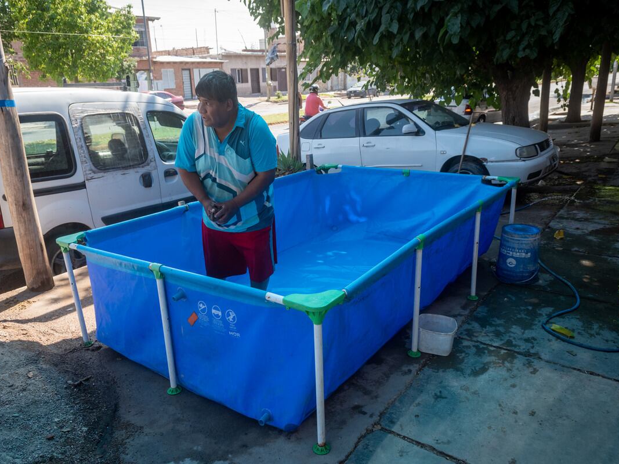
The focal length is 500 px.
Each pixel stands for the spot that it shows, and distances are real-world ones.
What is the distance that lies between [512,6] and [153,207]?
16.2ft

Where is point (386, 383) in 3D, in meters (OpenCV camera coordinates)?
(0.51, 1.01, 3.31)

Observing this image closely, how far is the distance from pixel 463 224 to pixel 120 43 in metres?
23.9

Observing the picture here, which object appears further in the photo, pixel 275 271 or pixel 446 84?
pixel 446 84

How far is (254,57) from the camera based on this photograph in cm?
5012

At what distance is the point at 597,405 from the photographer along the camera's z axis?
9.96 ft

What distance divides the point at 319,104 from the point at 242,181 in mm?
10254

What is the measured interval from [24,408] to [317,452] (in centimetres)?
181

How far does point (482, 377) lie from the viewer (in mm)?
3347

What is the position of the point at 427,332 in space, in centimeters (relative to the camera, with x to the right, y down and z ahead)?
(85, 72, 359)

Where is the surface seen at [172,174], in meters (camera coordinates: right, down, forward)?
(-1.65, -0.69, 5.92)

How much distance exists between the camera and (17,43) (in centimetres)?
3181

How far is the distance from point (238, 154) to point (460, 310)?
2.45 metres

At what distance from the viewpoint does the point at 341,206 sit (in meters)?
6.47

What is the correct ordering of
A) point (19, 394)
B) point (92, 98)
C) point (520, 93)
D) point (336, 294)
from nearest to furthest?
point (336, 294) → point (19, 394) → point (92, 98) → point (520, 93)

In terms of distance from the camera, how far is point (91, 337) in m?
4.01

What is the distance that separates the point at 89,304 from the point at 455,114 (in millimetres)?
6386

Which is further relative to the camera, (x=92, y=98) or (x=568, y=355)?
(x=92, y=98)

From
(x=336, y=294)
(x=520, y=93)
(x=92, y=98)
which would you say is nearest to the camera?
(x=336, y=294)

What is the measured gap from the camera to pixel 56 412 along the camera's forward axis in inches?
118

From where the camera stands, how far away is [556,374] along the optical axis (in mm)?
3365

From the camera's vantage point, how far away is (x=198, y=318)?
291 centimetres

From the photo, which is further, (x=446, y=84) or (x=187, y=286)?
(x=446, y=84)
